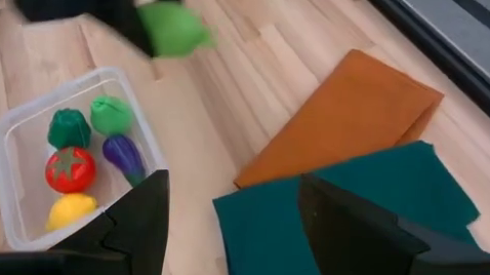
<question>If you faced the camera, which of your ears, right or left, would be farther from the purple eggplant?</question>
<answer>left</answer>
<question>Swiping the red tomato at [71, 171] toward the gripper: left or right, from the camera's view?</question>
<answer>right</answer>
